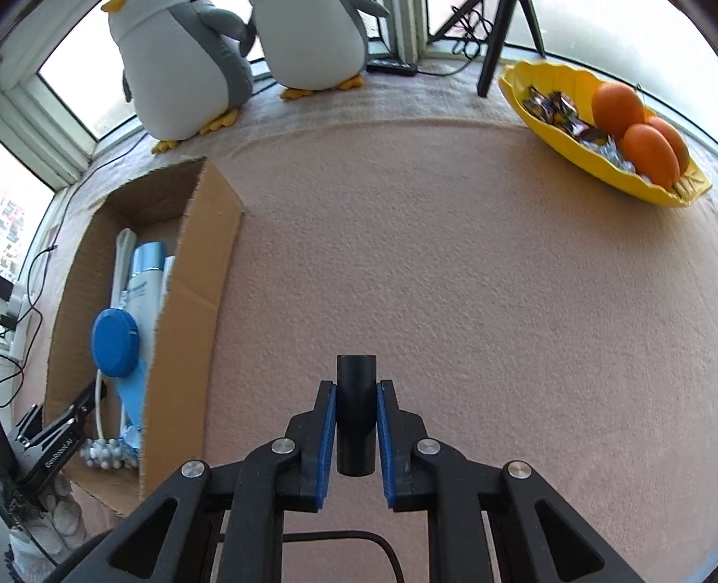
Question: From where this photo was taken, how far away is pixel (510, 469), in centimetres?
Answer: Pixel (510, 469) sits about 6.1 cm away.

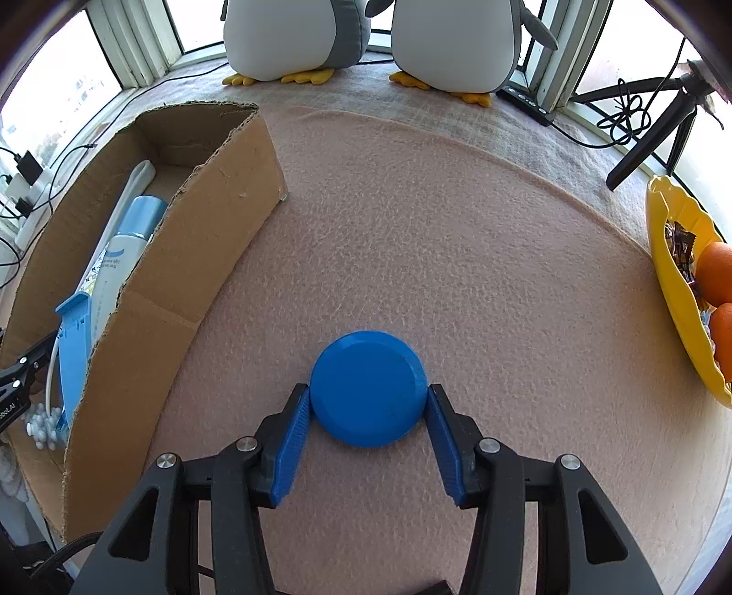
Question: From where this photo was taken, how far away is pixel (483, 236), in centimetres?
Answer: Pixel (483, 236) sits about 15.1 cm away.

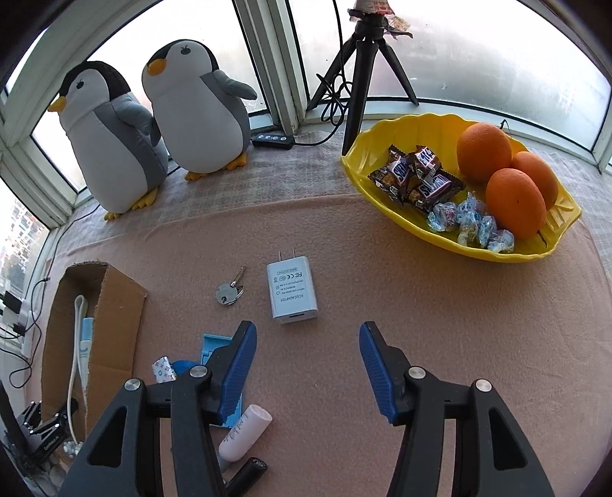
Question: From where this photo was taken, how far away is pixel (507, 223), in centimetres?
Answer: Pixel (507, 223) sits about 15.9 cm away.

